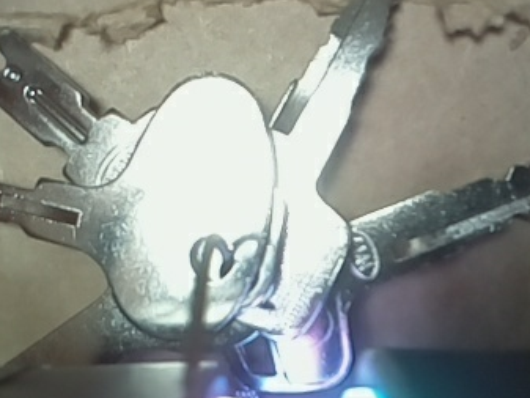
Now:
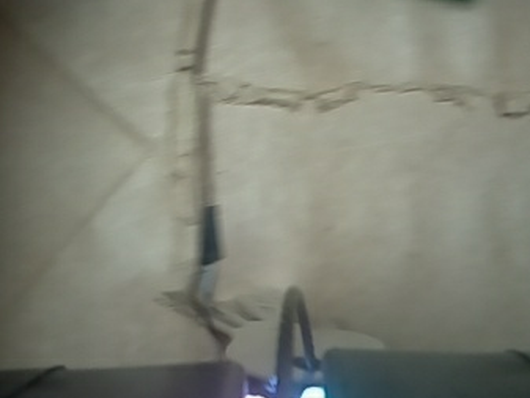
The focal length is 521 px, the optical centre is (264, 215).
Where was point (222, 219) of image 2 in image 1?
out of view
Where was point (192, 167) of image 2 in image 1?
out of view
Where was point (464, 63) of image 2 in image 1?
out of view
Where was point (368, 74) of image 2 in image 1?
out of view
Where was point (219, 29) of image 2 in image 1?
out of view
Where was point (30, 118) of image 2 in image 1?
out of view
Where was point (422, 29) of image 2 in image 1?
out of view
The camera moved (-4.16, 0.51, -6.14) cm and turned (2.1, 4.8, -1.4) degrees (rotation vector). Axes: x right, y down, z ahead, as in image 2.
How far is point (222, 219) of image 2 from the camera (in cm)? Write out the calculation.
Match in image 1: out of view, so can't triangulate
Estimated depth ≈ 13.0 cm
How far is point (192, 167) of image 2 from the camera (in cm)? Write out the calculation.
Match in image 1: out of view, so can't triangulate
Estimated depth ≈ 12.5 cm
